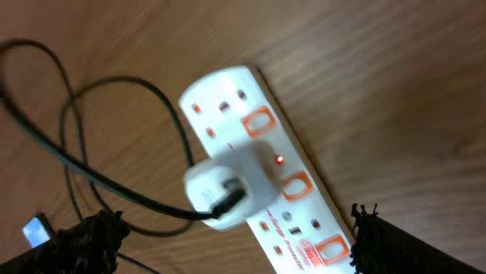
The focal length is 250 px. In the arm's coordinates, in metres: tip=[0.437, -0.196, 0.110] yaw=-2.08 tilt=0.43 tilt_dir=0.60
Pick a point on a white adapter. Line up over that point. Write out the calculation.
White adapter: at (244, 168)
Where the gripper would land: (291, 155)
Error right in the picture ≈ -0.021 m
Error up in the picture ≈ -0.001 m
Picture right, in the arm's axes = (cos(yaw), sin(yaw)) = (cos(-2.08), sin(-2.08)) = (-0.487, -0.873)
Picture up, in the arm's axes = (-sin(yaw), cos(yaw)) = (0.873, -0.487)
Move = error right · picture right + error up · picture up = -0.021 · (-0.487, -0.873) + (-0.001) · (0.873, -0.487) = (0.009, 0.019) m
Target = tip + move = (0.437, -0.196) + (0.009, 0.019) = (0.446, -0.177) m
Distance to move = √(0.009² + 0.019²) = 0.021 m
Lined up already (within 0.02 m)? 0.021 ≥ 0.02, so no
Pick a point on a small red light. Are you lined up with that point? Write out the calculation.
Small red light: at (279, 159)
Where the gripper would land: (291, 155)
Error right in the picture ≈ -0.007 m
Error up in the picture ≈ -0.003 m
Picture right, in the arm's axes = (cos(yaw), sin(yaw)) = (cos(-2.08), sin(-2.08)) = (-0.487, -0.873)
Picture up, in the arm's axes = (-sin(yaw), cos(yaw)) = (0.873, -0.487)
Move = error right · picture right + error up · picture up = -0.007 · (-0.487, -0.873) + (-0.003) · (0.873, -0.487) = (0.001, 0.008) m
Target = tip + move = (0.437, -0.196) + (0.001, 0.008) = (0.438, -0.188) m
Distance to move = √(0.001² + 0.008²) = 0.008 m
Lined up (within 0.02 m)? 0.008 < 0.02, so yes
